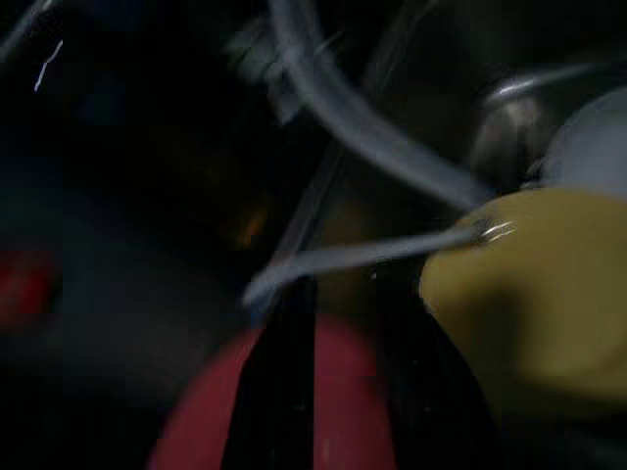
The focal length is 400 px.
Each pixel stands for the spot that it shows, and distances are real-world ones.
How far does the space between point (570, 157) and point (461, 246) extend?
156mm

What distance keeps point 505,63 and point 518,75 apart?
0.023 meters

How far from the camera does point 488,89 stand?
508 millimetres

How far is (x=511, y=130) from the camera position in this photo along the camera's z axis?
1.603ft

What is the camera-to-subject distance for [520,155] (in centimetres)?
47.2

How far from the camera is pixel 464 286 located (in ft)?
0.981

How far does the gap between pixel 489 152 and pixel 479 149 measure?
12 mm

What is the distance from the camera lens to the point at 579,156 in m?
0.358

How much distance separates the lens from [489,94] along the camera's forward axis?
509 millimetres

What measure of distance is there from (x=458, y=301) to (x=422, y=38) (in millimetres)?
302

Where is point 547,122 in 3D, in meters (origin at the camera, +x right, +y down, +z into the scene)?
(0.269, -0.130, 0.466)

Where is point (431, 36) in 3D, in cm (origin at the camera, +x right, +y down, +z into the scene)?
(12.7, -22.2, 44.7)

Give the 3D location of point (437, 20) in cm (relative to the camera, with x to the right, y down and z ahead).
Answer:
(13.4, -24.1, 44.7)

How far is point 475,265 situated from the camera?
30.2 centimetres

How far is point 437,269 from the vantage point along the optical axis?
0.310 metres

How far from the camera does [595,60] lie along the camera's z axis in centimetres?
44.2
